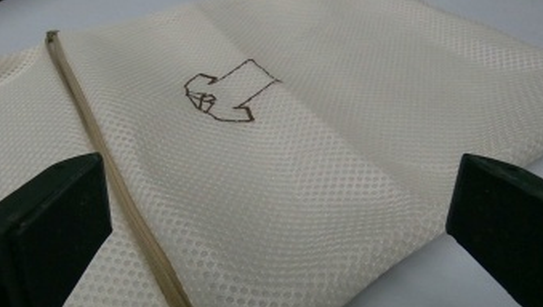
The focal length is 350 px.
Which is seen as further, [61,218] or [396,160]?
[396,160]

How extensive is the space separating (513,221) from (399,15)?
269 mm

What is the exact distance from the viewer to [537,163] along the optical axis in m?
0.206

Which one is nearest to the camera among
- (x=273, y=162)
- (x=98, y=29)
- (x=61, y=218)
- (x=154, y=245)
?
(x=61, y=218)

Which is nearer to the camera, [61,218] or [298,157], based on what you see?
[61,218]

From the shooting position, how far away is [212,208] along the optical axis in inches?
6.61

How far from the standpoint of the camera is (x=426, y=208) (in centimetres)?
16.9

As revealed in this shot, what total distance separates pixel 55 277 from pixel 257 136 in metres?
0.151

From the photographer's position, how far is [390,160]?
0.658ft

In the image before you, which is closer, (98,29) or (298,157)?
(298,157)

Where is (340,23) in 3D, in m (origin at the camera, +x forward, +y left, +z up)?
(0.302, -0.058, 0.112)

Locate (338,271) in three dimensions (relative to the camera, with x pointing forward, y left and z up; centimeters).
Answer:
(14.7, -2.8, -4.9)

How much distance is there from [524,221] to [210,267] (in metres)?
0.107

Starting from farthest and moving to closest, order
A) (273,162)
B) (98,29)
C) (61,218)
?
(98,29) → (273,162) → (61,218)

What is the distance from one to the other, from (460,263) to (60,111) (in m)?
0.239

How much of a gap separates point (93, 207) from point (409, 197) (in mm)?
146

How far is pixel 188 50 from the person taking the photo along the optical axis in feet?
0.886

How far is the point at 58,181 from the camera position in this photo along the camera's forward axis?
71 mm

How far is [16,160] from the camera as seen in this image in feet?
0.615

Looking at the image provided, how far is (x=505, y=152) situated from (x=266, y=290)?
15.4 cm

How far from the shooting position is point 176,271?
0.465ft

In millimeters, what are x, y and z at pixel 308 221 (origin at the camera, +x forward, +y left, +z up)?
(171, -17, -33)

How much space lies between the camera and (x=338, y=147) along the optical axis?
7.94 inches
